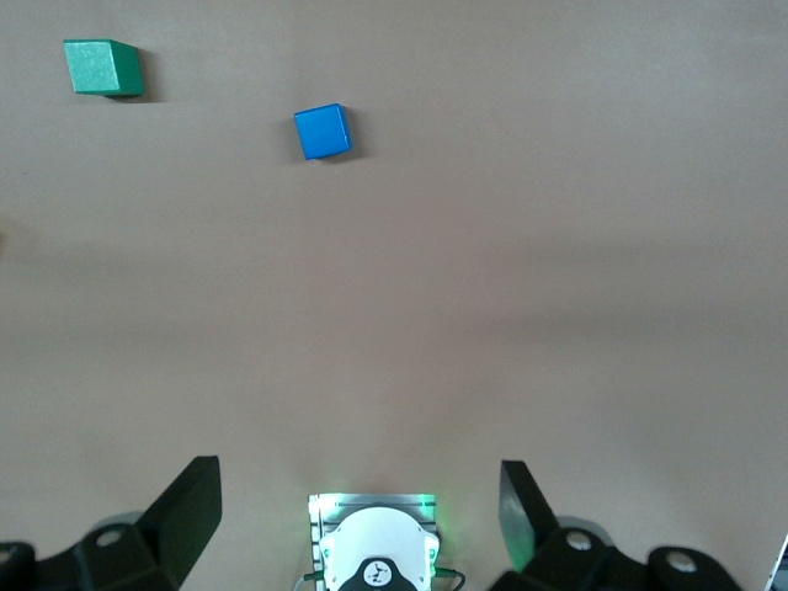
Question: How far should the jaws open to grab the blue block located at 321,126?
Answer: Maybe 54 mm.

